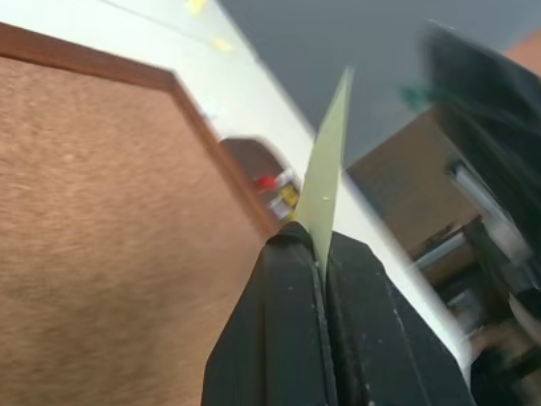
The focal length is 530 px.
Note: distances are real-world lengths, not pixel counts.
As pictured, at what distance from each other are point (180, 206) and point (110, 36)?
0.139 m

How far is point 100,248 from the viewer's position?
6.84 inches

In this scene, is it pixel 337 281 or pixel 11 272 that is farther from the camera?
pixel 11 272

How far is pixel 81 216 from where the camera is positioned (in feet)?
0.579

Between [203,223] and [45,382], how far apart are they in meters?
0.120

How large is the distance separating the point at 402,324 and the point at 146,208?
0.511 feet

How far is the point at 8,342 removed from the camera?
0.127 m

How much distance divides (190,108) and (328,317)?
0.827ft

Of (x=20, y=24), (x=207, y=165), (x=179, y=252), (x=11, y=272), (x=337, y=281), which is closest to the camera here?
(x=337, y=281)

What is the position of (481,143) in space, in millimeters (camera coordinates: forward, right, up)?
(149, 60, 17)

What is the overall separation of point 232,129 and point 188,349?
0.228 m

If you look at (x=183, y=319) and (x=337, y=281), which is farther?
(x=183, y=319)

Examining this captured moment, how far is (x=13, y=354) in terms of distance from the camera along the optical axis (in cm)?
12.6

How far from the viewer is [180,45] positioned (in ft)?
1.337

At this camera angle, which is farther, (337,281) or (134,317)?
(134,317)

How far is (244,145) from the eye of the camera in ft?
1.131

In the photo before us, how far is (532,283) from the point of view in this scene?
165 millimetres

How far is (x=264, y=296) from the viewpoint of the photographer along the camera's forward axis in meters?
0.071

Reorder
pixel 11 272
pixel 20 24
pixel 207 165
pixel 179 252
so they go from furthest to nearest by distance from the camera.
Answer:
pixel 207 165 → pixel 20 24 → pixel 179 252 → pixel 11 272

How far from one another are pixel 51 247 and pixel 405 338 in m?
0.123

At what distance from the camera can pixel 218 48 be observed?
1.601ft

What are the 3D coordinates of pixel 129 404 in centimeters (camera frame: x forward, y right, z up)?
(14.4, -3.9, -5.6)

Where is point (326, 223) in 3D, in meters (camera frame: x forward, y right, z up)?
(0.093, 0.010, -0.004)
